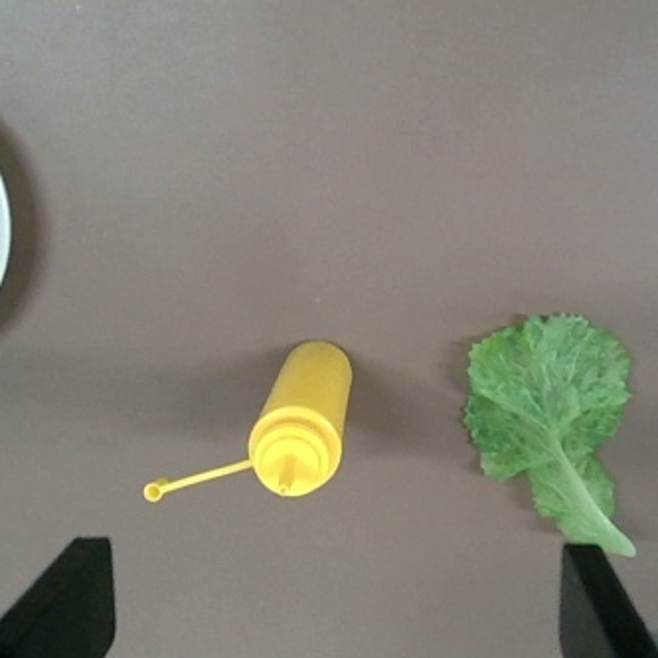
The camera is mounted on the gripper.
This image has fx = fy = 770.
If this photo were rotated 90 degrees clockwise, would the lettuce leaf end up nearer the bottom or top? bottom
If the gripper shifted slightly left, as seen from its camera, would its distance to the lettuce leaf become smaller or larger? larger
